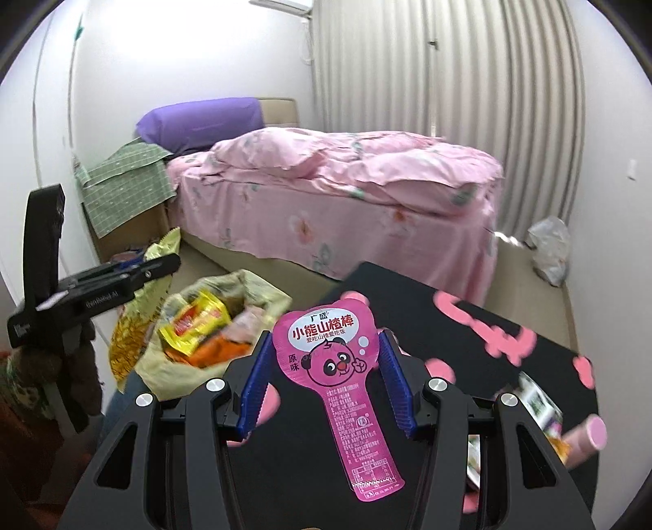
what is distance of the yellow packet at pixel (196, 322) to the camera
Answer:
0.36 metres
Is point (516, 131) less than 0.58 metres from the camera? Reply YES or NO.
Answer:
NO
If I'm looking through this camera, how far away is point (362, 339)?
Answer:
0.12 metres
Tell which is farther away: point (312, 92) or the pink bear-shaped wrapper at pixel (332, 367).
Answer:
point (312, 92)
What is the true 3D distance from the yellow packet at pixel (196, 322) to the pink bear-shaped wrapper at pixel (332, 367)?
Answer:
0.33 metres
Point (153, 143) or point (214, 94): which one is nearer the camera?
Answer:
point (153, 143)
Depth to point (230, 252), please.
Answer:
1.16 metres
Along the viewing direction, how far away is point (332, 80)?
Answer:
2.16 metres
